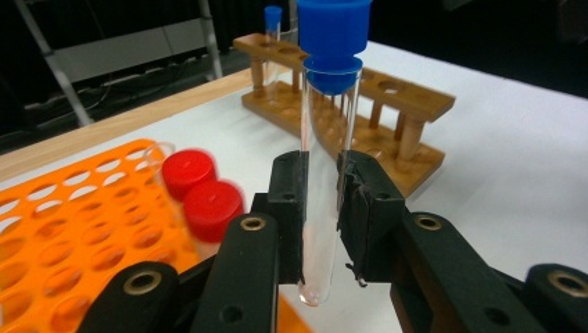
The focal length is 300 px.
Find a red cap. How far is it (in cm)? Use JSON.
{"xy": [212, 200], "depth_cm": 10.1}
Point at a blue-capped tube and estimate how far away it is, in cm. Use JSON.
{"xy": [333, 20], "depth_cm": 5.1}
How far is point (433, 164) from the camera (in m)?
0.275
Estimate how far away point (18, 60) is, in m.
1.579
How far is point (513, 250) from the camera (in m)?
0.221
